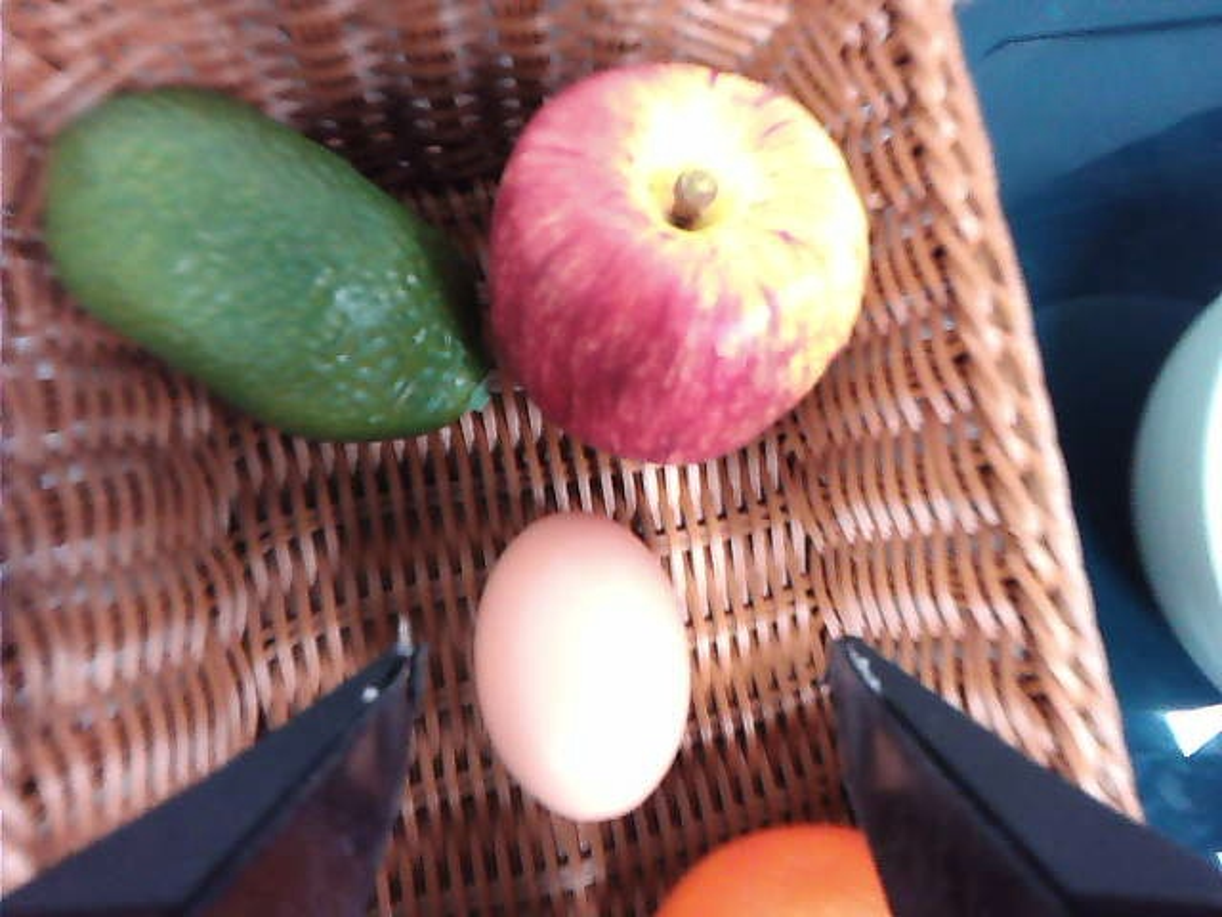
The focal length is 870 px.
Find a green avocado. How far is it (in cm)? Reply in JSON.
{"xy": [218, 237], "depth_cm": 14.4}
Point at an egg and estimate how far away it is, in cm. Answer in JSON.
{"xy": [583, 669], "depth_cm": 16.2}
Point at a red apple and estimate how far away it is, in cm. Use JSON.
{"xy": [680, 253], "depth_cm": 13.9}
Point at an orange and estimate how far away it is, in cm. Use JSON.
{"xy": [812, 870], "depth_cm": 16.5}
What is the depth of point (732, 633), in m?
0.210
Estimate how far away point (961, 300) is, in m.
0.168
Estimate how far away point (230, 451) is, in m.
0.194
